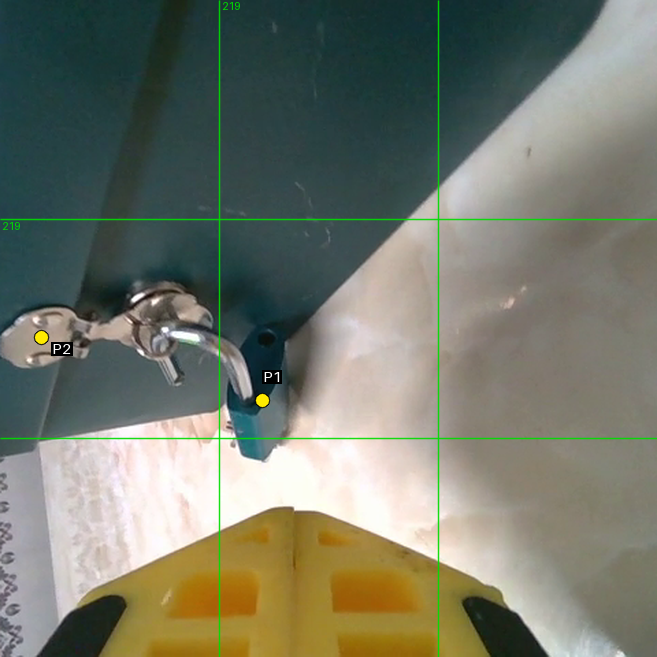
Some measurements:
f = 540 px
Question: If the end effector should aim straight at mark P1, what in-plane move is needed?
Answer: Left 8 millimetres / up 5 millimetres.

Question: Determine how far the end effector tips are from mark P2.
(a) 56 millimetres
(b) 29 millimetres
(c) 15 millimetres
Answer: (a) 56 millimetres

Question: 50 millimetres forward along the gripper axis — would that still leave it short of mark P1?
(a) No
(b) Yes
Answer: (a) No

